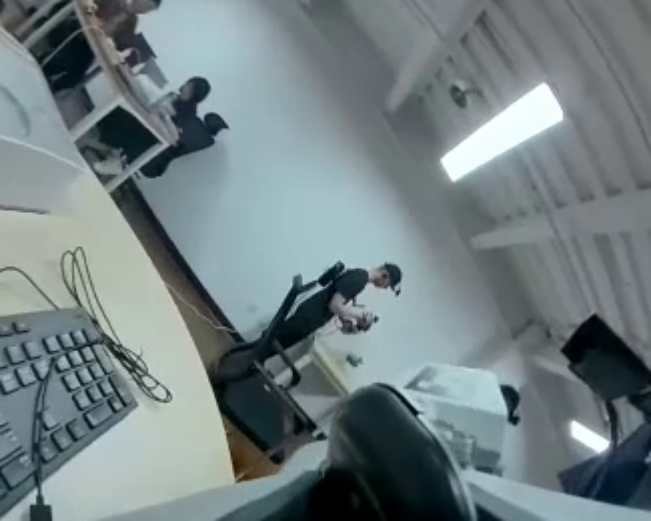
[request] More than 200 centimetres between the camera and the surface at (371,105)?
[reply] Yes
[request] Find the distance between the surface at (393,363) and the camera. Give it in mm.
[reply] It's about 2990 millimetres away.
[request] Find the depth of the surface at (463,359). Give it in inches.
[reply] About 119.3 inches.
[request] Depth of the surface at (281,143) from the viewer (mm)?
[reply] It's roughly 3042 millimetres from the lens.
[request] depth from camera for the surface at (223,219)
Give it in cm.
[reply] Roughly 298.5 centimetres.
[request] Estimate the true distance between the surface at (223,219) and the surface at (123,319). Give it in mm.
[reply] Best guess: 2720 millimetres.
